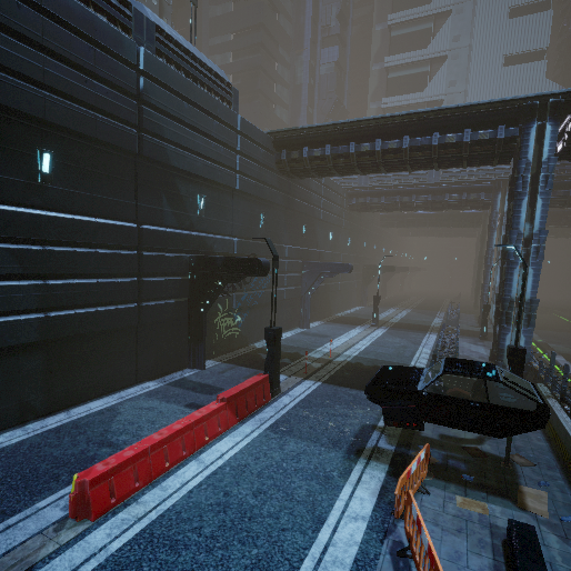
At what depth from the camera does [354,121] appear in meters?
18.6

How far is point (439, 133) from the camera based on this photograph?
1753 centimetres

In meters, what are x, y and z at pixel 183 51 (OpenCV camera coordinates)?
(-4.16, -9.53, 15.04)

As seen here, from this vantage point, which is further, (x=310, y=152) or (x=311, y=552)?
(x=310, y=152)

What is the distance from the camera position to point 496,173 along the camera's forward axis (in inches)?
1137

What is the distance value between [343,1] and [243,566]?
69.1 m

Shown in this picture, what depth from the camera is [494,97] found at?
5072 cm

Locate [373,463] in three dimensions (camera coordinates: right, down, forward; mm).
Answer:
(2175, 4404, 8552)

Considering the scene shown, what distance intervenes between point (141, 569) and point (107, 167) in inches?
435

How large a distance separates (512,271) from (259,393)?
12667mm

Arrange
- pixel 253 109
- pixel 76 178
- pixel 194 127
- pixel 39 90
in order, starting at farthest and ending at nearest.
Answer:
pixel 253 109
pixel 194 127
pixel 76 178
pixel 39 90

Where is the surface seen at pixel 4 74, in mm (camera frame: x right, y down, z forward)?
(-6868, -5127, 8920)

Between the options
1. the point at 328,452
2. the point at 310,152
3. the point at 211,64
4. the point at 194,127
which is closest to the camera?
the point at 328,452

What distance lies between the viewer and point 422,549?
517 centimetres

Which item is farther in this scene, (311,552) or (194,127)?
(194,127)

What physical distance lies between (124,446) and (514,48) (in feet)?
211

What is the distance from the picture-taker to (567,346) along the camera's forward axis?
29633 mm

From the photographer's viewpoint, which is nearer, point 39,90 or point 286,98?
point 39,90

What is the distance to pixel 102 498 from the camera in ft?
20.9

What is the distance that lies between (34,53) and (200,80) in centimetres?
761

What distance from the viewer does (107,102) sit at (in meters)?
11.4

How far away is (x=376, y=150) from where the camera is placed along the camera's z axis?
18.5m

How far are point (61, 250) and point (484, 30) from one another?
62.9 metres
